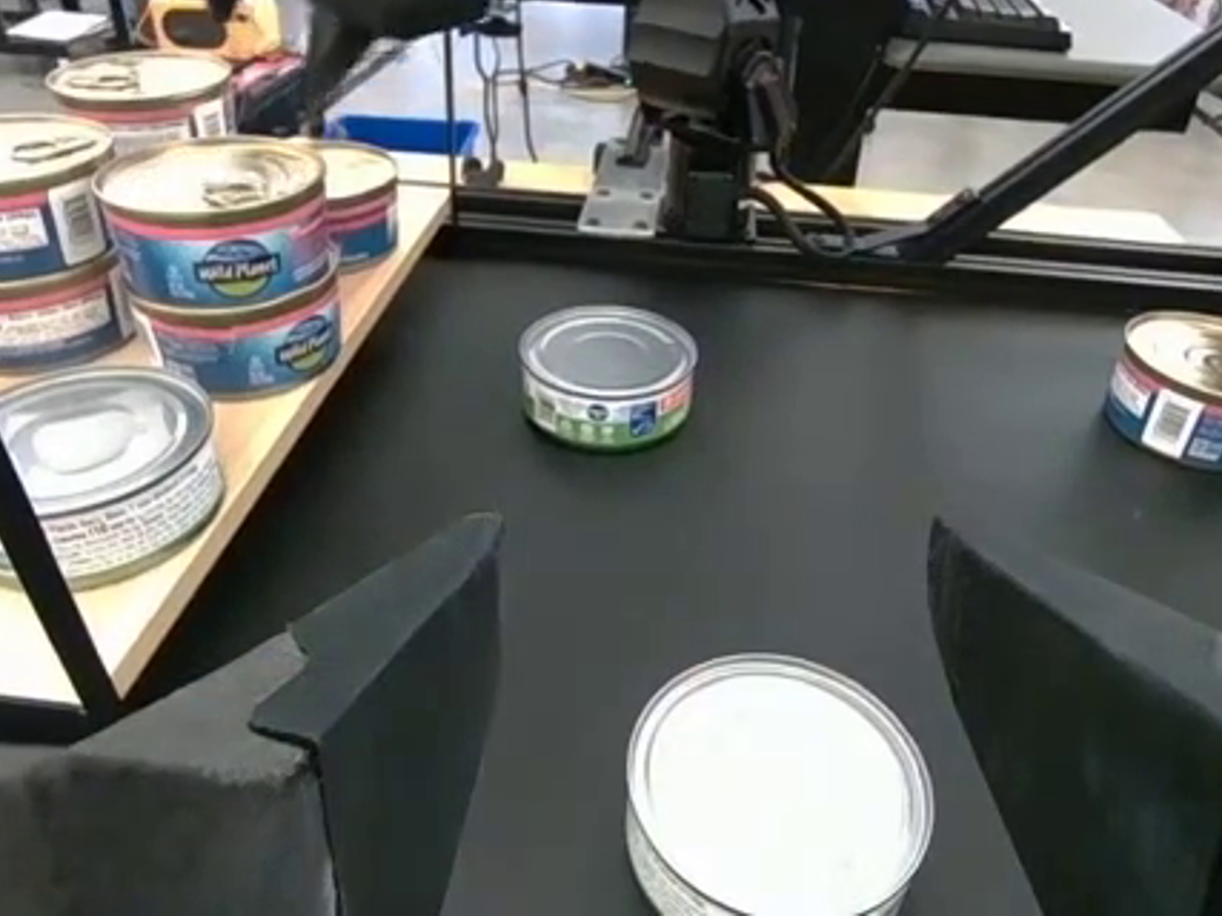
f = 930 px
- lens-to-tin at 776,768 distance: 264 mm
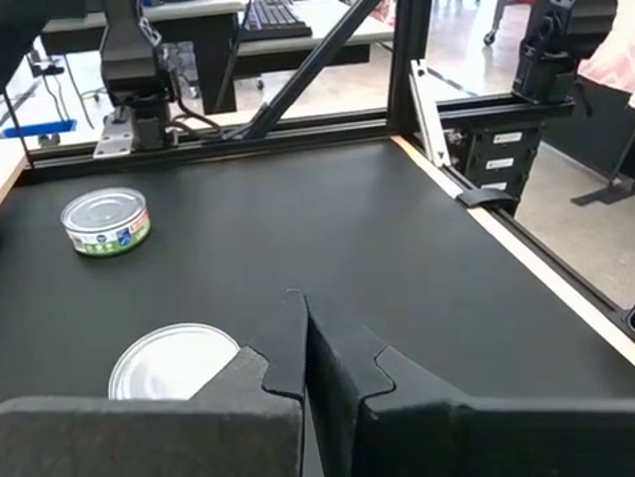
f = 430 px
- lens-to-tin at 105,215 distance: 436 mm
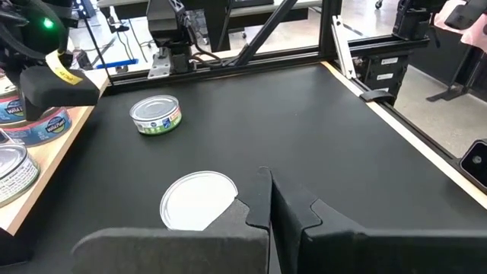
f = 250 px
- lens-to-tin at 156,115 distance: 422 mm
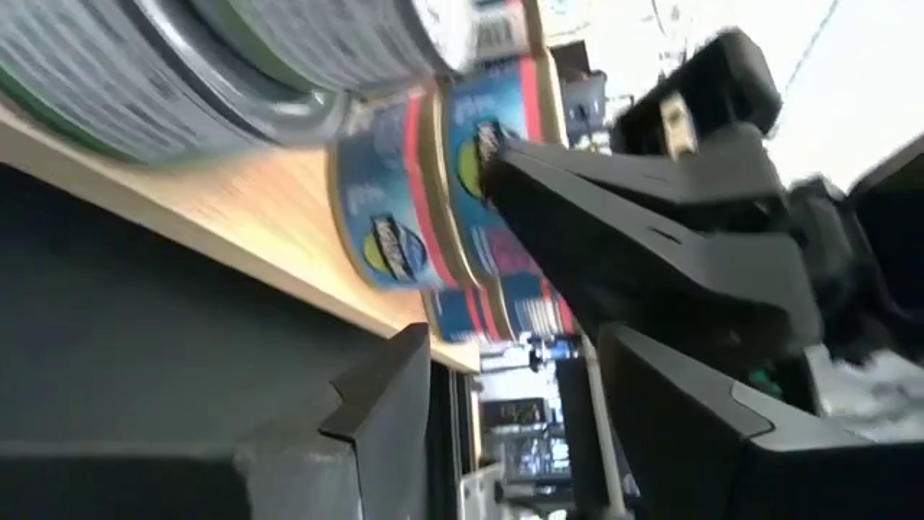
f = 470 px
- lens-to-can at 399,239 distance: 168 mm
